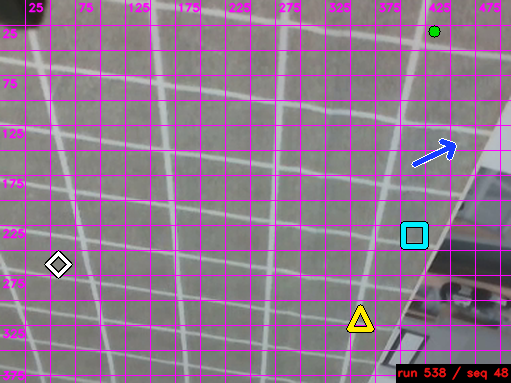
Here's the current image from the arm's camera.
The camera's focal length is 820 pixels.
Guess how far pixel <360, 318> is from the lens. About 43.1 cm
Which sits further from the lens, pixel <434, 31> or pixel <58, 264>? Pixel <58, 264>
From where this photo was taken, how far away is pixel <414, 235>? About 37.1 cm
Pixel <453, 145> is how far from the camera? About 32.3 cm
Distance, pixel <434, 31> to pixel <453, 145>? About 5.7 cm
